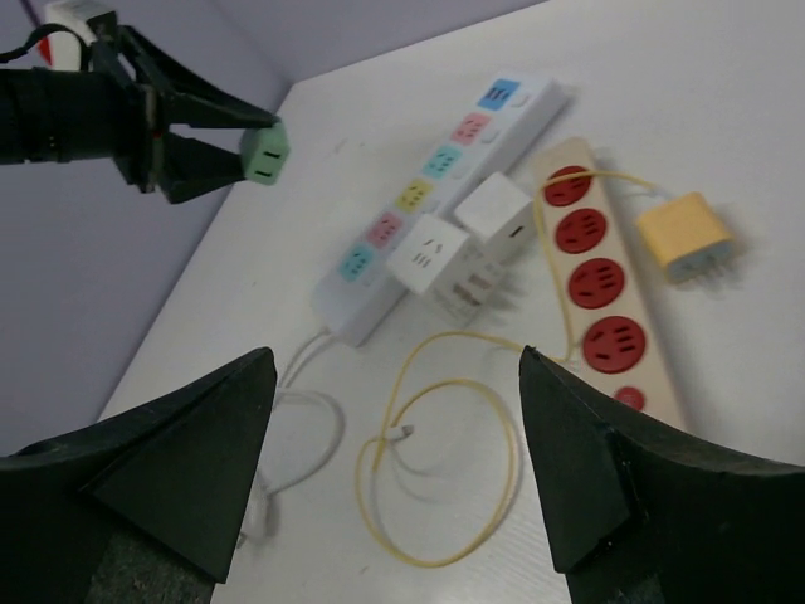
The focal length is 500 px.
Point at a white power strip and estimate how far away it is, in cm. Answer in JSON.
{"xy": [356, 295], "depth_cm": 44.9}
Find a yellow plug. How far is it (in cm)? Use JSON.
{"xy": [688, 242], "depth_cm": 29.2}
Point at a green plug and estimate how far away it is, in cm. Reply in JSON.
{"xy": [264, 147], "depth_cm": 37.5}
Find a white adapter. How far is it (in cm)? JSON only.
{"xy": [496, 213], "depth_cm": 39.3}
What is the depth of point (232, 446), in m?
0.12
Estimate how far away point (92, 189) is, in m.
0.69
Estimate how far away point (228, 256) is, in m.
0.72
